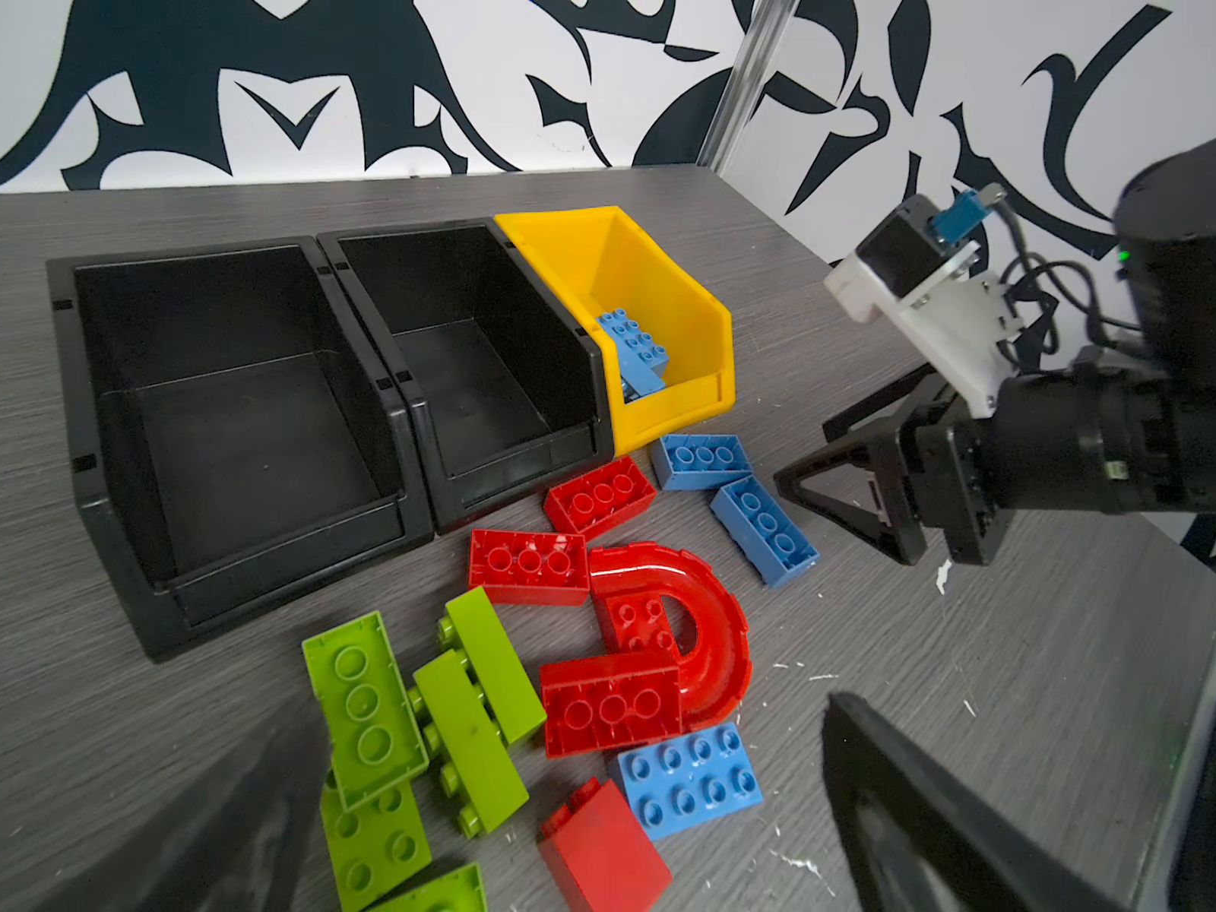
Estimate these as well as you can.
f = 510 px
Answer up or down. In the frame, which way is the yellow bin seen at <592, 254> from the blue brick seen at <770, 539>? up
With the gripper camera view in mind, would the blue brick seen at <770, 539> be narrower than 2 inches? Yes or no? Yes
